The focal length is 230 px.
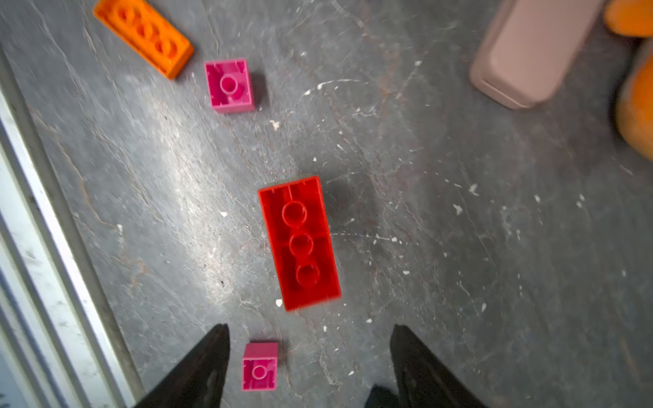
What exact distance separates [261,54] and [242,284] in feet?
0.636

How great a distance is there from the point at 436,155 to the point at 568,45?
125mm

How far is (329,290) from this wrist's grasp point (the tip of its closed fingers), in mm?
32

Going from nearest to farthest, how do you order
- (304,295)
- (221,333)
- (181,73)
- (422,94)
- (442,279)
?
1. (221,333)
2. (304,295)
3. (181,73)
4. (422,94)
5. (442,279)

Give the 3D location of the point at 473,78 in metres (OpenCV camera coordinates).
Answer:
(0.145, -0.107, 0.208)

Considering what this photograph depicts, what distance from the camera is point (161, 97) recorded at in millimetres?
192

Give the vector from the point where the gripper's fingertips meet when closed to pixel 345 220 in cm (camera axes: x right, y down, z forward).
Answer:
(2.9, -3.7, 12.7)

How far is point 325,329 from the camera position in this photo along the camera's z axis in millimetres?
237

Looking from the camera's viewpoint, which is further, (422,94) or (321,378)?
(321,378)

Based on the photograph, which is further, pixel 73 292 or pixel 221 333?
pixel 73 292

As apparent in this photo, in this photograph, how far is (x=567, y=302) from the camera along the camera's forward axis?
0.262 meters

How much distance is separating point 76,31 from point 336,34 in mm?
209

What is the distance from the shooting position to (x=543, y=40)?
0.188 m

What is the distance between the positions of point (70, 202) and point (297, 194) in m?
0.216

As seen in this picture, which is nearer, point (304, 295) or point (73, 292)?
point (304, 295)

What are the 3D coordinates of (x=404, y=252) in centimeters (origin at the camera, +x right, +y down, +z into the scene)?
(9.2, 4.6, 23.3)

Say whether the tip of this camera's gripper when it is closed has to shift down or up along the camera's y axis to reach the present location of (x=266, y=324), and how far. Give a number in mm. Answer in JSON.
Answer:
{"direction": "down", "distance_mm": 61}

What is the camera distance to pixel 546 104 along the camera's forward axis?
226mm

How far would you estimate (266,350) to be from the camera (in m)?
0.219

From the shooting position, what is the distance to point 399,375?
0.296ft

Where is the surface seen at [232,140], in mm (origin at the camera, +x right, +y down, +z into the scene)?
(-73, -52, 202)

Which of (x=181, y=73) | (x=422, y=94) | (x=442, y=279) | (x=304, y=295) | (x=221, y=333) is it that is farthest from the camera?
(x=442, y=279)

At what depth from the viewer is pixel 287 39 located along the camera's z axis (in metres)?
0.195

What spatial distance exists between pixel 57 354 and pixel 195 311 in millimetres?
130

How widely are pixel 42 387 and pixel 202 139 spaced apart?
0.266 m

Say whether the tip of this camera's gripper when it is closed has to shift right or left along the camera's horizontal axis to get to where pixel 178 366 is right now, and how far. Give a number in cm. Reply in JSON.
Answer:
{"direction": "left", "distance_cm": 3.8}

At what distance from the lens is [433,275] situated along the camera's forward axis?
24.0 cm
